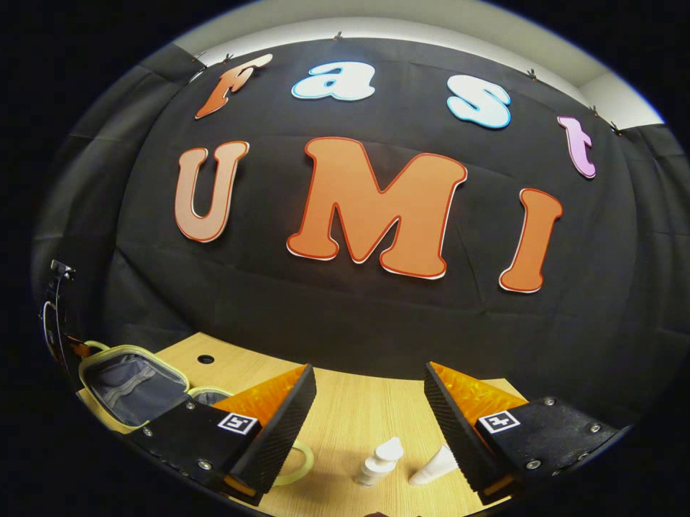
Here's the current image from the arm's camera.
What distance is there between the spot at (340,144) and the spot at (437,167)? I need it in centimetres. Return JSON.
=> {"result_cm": 21.0}
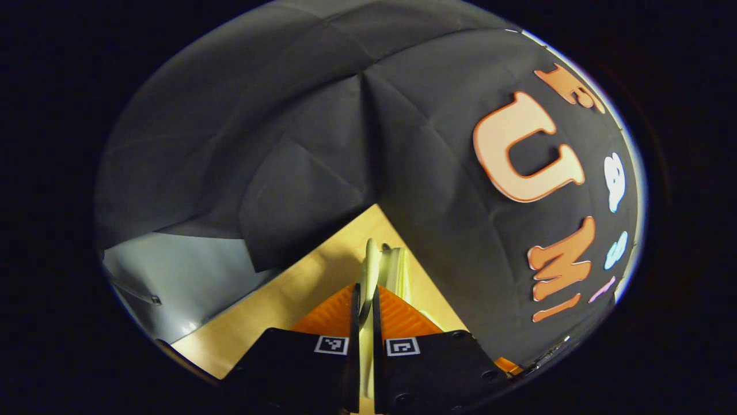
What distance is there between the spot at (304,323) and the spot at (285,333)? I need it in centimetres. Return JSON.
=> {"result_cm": 2.0}
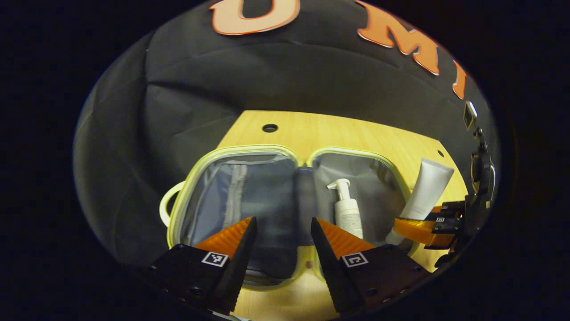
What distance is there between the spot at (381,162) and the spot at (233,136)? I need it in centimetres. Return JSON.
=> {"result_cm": 49.3}
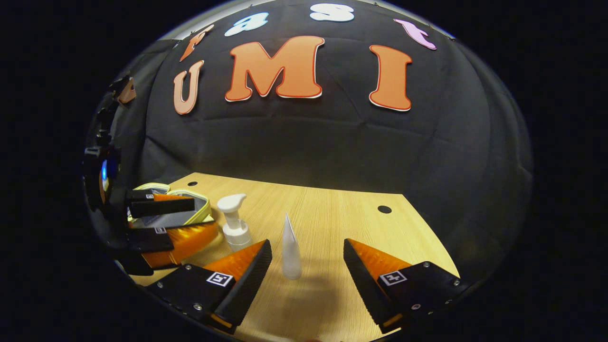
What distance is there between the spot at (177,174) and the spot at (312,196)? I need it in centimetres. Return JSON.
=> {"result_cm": 77.3}
